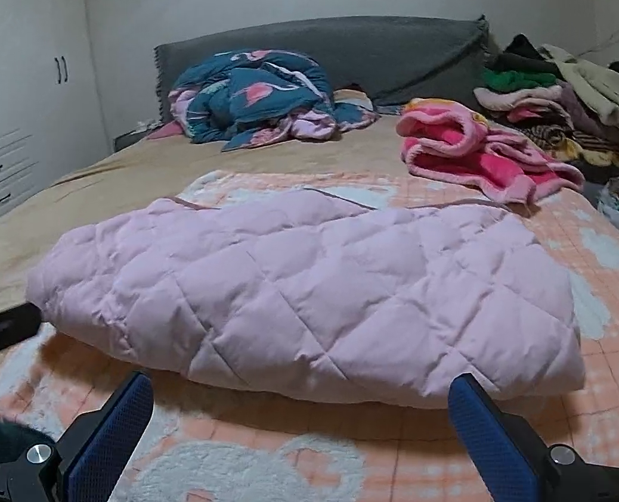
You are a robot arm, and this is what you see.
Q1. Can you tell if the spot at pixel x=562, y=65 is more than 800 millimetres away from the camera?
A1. Yes.

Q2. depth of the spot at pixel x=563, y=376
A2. 21.7 centimetres from the camera.

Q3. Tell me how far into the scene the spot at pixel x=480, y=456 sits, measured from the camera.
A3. 8.5 centimetres or so.

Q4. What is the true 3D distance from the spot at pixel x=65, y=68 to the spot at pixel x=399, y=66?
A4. Just about 246.5 centimetres.

